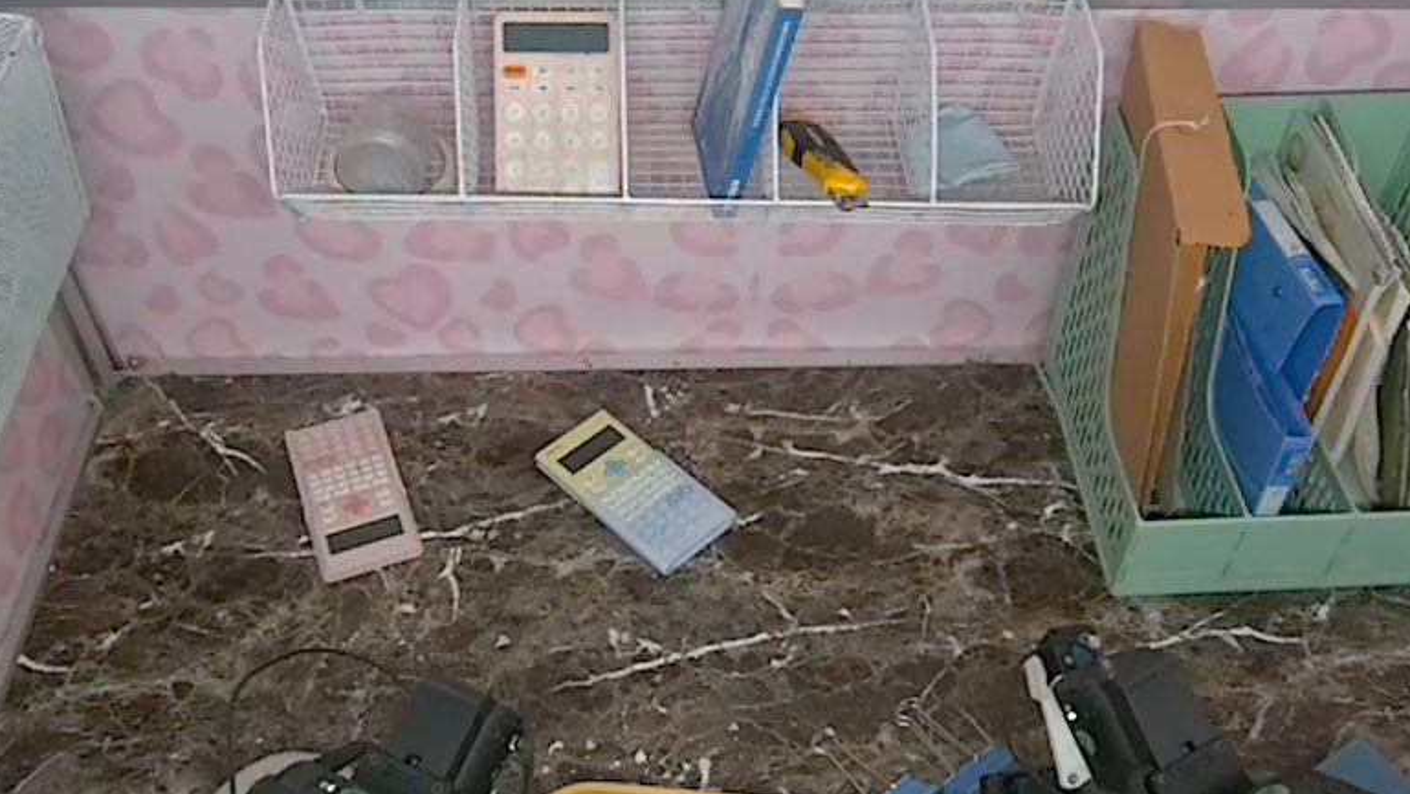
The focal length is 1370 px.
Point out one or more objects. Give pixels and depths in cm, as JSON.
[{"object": "yellow blue calculator", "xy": [668, 512], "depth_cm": 110.7}, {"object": "brown folder", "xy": [1187, 191], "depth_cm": 85.8}, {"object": "green plastic file organizer", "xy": [1377, 395], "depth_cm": 100.5}, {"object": "yellow black small tool", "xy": [815, 149], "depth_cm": 96.9}, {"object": "blue book in basket", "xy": [747, 63], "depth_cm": 89.3}, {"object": "blue folder", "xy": [1278, 270], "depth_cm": 98.7}]
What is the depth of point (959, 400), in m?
1.209
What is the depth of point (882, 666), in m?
1.034
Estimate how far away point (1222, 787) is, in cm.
68.7
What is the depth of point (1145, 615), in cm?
105.8
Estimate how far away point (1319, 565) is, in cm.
105.5
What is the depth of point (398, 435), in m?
1.182
